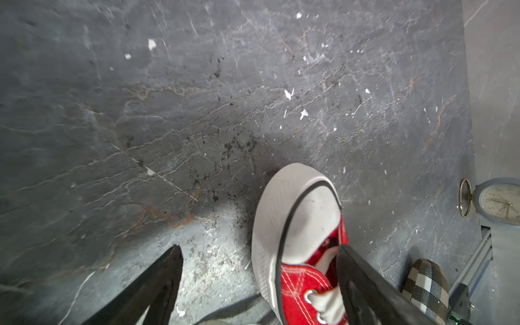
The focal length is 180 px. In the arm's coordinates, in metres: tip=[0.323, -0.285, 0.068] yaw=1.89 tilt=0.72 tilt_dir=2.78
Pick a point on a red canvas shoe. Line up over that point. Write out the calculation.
Red canvas shoe: pixel (298, 228)
Going straight down, the gripper lands at: (227, 229)
Offset right in the image: about 0.028 m
Offset up in the image: about 0.011 m
Image right, in the arm's axes = (cos(yaw), sin(yaw)) = (cos(1.89), sin(1.89)) = (-0.314, 0.949)
Image up, in the arm's axes = (-sin(yaw), cos(yaw)) = (-0.949, -0.314)
Move = offset right * image right + offset up * image up = 0.028 * (-0.314, 0.949) + 0.011 * (-0.949, -0.314) = (-0.019, 0.023) m
Goal = tip + move = (0.323, -0.285) + (-0.019, 0.023) = (0.304, -0.262) m
Length of the move = sqrt((-0.019)^2 + 0.023^2) = 0.030 m
Lined up to begin with (within 0.02 m)? 0.030 >= 0.02, so no
